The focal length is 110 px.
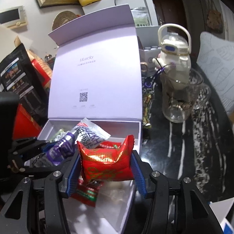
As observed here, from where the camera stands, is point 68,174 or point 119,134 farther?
point 119,134

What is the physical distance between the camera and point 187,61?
0.709 ft

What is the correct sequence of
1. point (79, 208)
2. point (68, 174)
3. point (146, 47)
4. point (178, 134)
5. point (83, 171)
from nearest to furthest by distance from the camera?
point (68, 174)
point (83, 171)
point (79, 208)
point (178, 134)
point (146, 47)

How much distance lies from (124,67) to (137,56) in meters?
0.03

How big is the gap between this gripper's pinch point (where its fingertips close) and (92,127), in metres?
0.06

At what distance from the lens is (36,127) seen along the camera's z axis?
258mm

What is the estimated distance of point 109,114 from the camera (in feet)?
0.64

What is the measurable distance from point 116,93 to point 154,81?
0.22 metres

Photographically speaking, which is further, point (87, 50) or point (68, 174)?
point (87, 50)

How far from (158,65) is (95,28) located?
0.626ft

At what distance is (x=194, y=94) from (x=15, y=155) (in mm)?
288

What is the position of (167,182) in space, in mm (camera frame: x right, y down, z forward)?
(37, 45, 62)

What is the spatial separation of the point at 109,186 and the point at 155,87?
1.000ft

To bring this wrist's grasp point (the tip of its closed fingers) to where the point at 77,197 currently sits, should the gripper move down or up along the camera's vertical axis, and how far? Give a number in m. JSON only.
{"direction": "down", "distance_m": 0.101}

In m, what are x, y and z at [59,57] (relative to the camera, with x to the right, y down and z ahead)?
(-0.151, -0.164, 0.240)

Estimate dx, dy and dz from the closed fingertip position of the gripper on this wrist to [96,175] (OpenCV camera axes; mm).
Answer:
(-7, 10, -37)

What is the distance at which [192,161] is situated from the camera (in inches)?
6.45

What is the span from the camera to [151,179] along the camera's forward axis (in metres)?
0.07

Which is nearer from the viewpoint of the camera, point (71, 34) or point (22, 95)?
point (71, 34)

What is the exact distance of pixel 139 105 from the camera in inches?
7.11

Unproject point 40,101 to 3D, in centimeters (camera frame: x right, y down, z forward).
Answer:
(-23.0, -4.9, 27.7)

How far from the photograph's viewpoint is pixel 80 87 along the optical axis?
213 mm

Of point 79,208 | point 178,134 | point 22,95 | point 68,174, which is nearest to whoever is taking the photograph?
point 68,174

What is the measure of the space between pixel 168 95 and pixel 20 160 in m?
0.25

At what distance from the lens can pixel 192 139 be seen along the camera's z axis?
7.60 inches

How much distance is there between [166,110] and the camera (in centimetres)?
22.8

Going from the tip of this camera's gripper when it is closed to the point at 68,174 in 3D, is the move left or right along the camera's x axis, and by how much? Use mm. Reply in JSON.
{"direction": "left", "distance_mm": 24}
